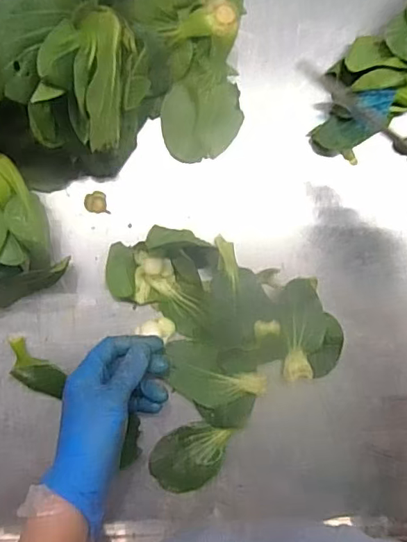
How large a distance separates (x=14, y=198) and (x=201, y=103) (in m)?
0.177

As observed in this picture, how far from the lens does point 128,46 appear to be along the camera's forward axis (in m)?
0.383

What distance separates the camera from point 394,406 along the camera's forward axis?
1.581 feet

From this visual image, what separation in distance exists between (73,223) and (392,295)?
0.967 feet

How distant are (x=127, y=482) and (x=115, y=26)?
1.196 ft

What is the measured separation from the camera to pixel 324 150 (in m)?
0.472

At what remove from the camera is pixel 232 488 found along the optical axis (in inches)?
17.77

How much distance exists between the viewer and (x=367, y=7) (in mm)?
471

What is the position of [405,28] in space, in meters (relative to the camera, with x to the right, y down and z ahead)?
(0.165, -0.199, 0.432)

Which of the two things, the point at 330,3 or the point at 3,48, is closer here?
the point at 3,48

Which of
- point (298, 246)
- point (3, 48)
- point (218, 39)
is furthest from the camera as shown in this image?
point (298, 246)

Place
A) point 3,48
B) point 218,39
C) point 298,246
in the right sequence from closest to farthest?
point 3,48
point 218,39
point 298,246

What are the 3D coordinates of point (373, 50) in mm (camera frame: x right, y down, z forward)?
(143, -188, 446)

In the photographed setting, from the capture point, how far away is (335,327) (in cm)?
45.8

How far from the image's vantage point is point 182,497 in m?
0.449

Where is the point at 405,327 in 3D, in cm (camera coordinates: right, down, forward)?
(18.4, 5.2, 48.4)

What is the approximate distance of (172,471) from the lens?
1.453 ft

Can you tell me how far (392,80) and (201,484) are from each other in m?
0.379

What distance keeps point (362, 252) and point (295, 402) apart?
14.7 centimetres

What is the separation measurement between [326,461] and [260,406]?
7.8 centimetres

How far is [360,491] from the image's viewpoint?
1.527 feet

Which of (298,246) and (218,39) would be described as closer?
(218,39)

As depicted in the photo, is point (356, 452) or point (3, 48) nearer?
point (3, 48)
